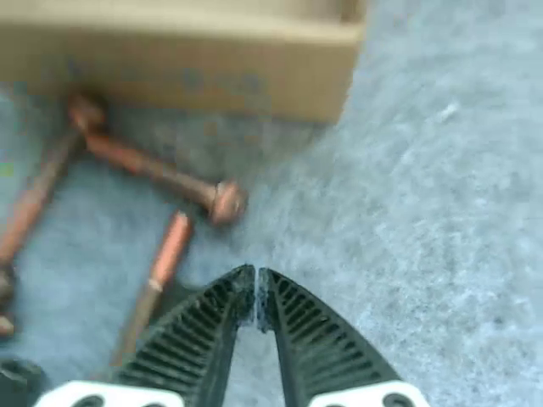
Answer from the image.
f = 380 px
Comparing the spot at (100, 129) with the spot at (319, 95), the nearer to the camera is the spot at (319, 95).
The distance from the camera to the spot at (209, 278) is 15 cm.
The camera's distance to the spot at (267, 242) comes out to 16 cm.
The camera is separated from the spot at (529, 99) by 17 cm.
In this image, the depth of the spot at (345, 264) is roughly 15 cm.
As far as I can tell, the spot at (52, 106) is 17 cm from the camera.
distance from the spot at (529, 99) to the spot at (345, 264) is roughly 11 cm
